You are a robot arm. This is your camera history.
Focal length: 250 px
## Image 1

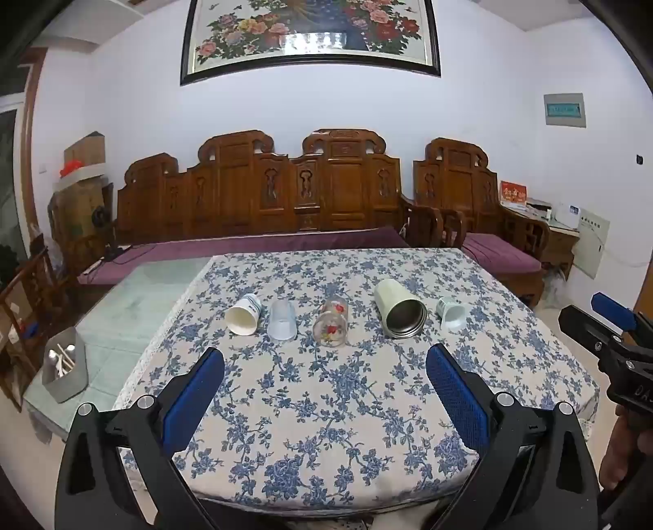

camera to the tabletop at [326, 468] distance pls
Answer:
10.1 inches
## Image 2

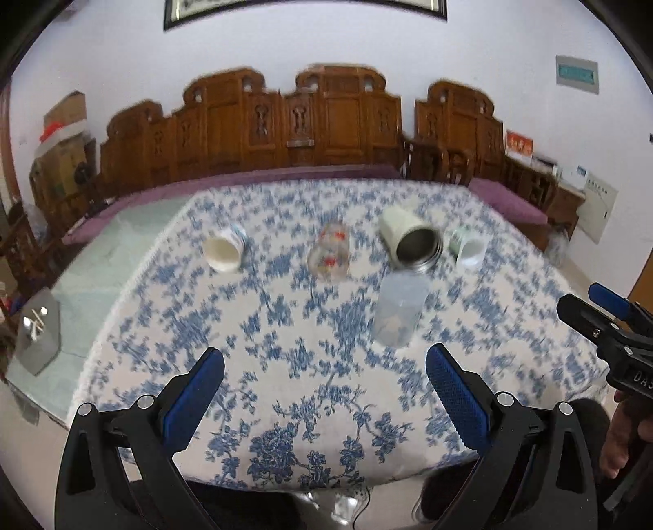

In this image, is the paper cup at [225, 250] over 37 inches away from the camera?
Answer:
no
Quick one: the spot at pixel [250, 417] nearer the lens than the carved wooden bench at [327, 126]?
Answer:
yes
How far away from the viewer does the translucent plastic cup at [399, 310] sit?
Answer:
10.4 inches
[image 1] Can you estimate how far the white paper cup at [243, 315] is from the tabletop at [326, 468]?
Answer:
13.2 inches
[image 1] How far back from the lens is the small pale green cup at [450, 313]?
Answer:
19.6 inches
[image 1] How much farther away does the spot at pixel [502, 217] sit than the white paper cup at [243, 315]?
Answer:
38.1 inches
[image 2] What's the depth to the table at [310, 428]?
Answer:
8.8 inches
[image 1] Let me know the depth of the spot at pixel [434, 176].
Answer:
58.1 inches
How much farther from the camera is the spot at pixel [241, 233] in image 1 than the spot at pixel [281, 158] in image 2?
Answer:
8.2 inches
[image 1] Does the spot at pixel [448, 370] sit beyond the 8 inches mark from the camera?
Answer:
no
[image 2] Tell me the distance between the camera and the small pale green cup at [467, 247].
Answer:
16.5 inches
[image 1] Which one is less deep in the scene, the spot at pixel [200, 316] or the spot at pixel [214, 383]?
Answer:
the spot at pixel [214, 383]
